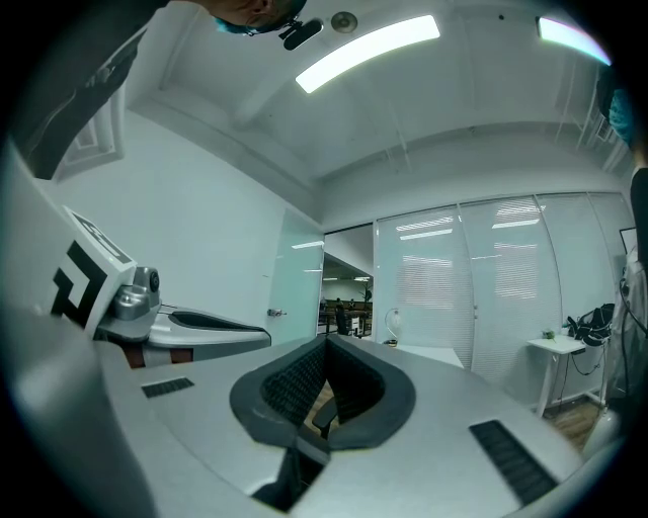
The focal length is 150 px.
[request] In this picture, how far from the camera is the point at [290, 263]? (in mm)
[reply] The depth is 2006 mm.
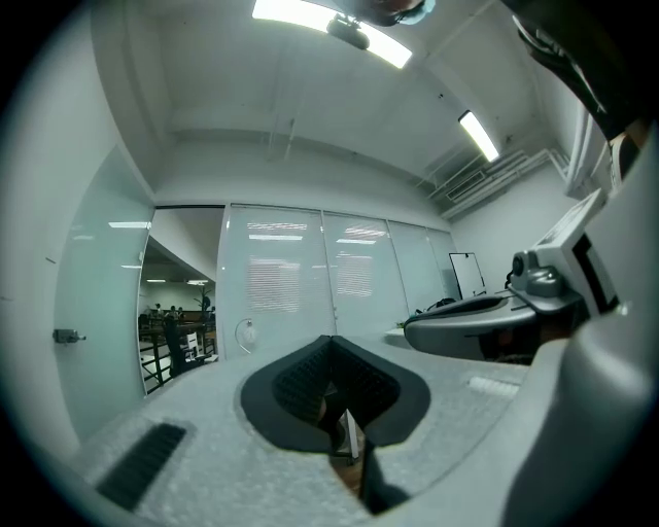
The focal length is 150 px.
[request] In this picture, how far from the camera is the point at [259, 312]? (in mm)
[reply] The depth is 1320 mm.
